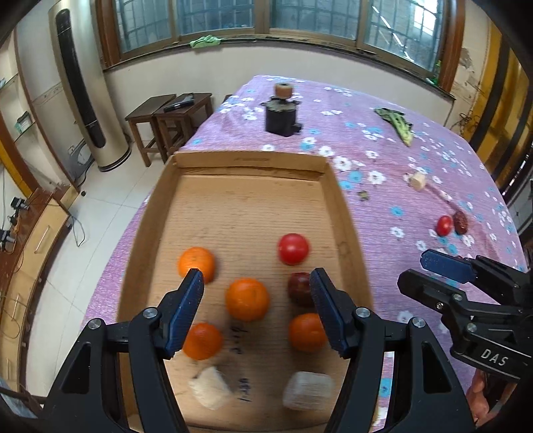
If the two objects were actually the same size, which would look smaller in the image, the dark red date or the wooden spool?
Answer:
the wooden spool
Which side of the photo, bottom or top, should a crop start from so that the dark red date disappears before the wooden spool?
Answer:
bottom
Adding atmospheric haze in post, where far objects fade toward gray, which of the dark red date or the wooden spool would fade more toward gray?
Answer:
the wooden spool
